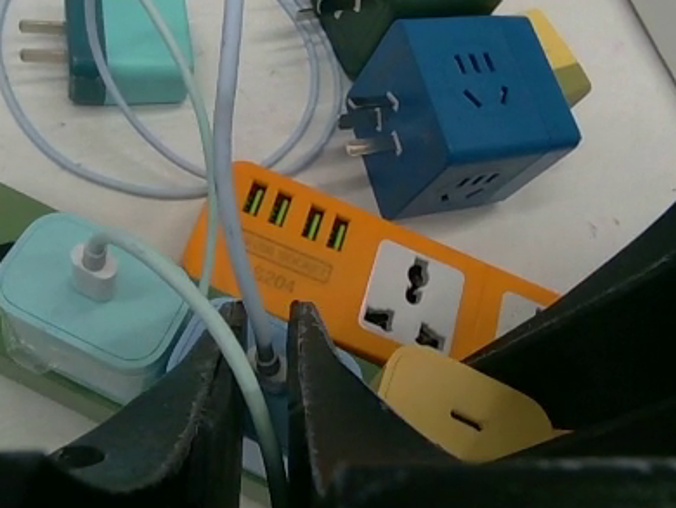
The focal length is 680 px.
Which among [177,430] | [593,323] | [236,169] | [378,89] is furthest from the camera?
[378,89]

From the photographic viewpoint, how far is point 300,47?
0.293 metres

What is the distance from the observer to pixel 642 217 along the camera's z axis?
1.067 ft

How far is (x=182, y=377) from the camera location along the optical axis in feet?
0.335

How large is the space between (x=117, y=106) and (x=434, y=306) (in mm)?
141

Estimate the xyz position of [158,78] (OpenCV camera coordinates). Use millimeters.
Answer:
(-66, -65, 243)

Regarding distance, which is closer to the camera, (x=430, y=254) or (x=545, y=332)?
(x=545, y=332)

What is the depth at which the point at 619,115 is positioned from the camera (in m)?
0.344

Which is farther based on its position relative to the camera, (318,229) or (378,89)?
(378,89)

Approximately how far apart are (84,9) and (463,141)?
0.143 meters

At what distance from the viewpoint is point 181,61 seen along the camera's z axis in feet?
0.772

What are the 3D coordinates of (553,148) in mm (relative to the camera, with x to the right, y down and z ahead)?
(77, -38, 244)

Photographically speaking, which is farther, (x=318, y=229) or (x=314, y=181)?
(x=314, y=181)

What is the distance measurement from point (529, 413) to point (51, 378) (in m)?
0.130

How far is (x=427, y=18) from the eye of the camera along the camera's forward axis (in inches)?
9.61

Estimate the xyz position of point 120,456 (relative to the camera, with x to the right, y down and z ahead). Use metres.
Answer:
(-0.023, 0.022, 0.073)

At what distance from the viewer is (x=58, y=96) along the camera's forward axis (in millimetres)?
248

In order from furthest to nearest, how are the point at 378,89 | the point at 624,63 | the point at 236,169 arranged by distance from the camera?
the point at 624,63 → the point at 378,89 → the point at 236,169

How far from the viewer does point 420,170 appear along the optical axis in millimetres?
245

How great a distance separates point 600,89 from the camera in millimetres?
346

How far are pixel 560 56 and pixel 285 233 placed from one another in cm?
14.8

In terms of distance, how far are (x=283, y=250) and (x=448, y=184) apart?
0.067 meters

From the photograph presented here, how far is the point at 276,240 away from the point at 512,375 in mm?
93
